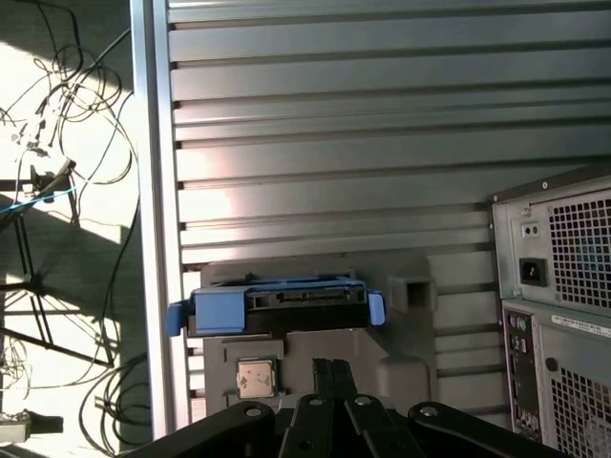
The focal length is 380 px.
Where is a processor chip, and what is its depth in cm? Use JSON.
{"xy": [255, 381], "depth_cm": 33.8}
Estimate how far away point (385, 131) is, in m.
0.374
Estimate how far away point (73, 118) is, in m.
1.183
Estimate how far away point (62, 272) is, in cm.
116.3
